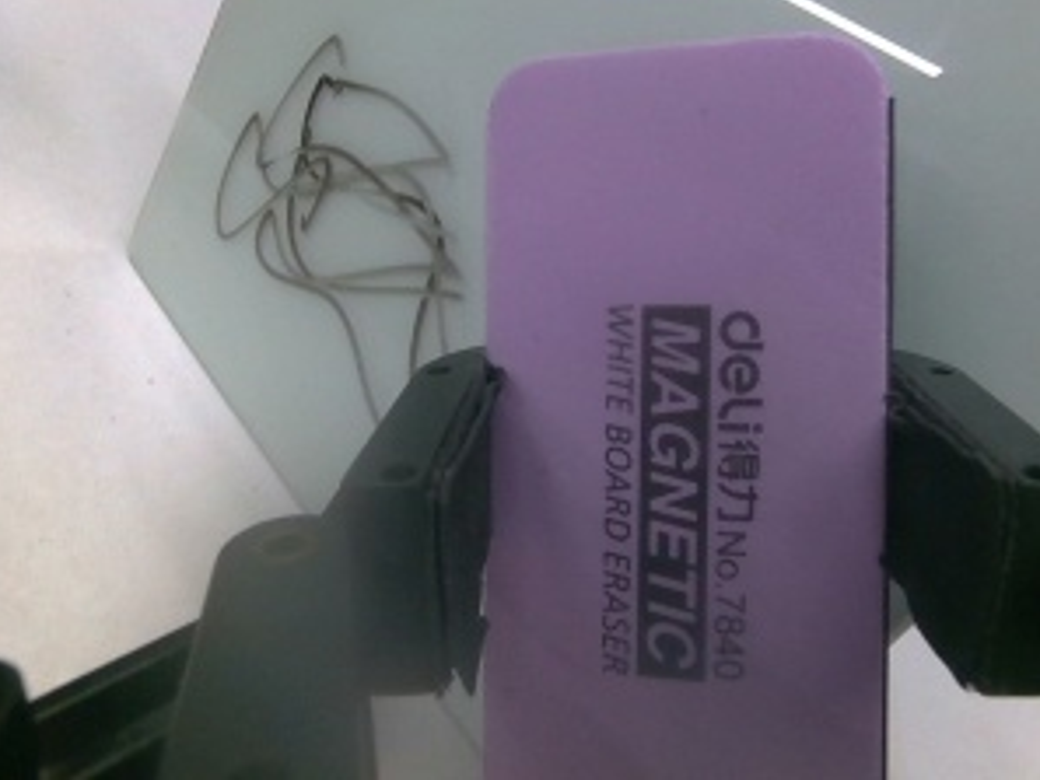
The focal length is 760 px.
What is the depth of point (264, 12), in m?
0.19
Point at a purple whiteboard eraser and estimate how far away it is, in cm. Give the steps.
Location: (691, 159)
Endpoints: (497, 408), (882, 410)
Apparent span = sqrt((882 - 497)**2 + (410 - 408)**2) = 385 px
Actual span ~ 4.2 cm
Depth = focal length * actual span / apparent span = 760 * 4.2 / 385 = 8.3 cm
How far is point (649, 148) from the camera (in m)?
0.09
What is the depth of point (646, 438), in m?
0.08
